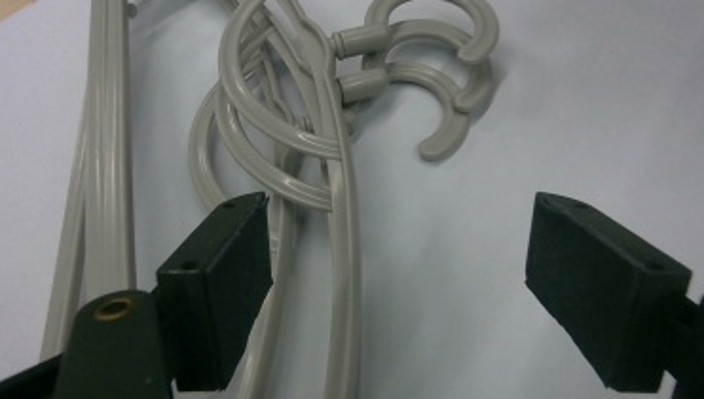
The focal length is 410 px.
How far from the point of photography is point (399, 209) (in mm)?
177

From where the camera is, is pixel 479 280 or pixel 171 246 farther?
pixel 171 246

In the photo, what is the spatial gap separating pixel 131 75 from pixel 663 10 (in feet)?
1.012

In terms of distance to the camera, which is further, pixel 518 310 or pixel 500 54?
pixel 500 54

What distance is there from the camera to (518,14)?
231mm

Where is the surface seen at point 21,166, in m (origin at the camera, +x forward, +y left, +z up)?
(0.222, 0.176, 0.018)

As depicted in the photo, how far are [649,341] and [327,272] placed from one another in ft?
0.382

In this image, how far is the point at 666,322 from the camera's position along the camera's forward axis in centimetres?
6.7

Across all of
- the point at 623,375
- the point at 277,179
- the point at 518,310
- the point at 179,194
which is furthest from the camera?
the point at 179,194

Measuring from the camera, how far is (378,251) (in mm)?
169

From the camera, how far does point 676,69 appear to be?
0.642 feet

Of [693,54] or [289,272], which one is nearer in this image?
[289,272]

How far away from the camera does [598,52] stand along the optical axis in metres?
0.208

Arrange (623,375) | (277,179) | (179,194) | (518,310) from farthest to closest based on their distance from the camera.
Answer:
(179,194) → (277,179) → (518,310) → (623,375)

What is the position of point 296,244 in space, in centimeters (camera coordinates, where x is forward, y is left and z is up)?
(17.6, 2.3, -1.9)

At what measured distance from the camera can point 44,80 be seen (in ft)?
0.847

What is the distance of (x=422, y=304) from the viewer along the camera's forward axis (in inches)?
6.14

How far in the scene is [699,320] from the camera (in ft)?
0.204

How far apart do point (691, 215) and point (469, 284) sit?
0.307ft

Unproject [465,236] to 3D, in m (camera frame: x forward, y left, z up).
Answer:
(0.167, -0.047, -0.015)

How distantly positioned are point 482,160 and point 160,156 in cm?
16.0

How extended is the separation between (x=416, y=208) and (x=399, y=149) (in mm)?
33

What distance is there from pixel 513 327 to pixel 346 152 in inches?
3.62
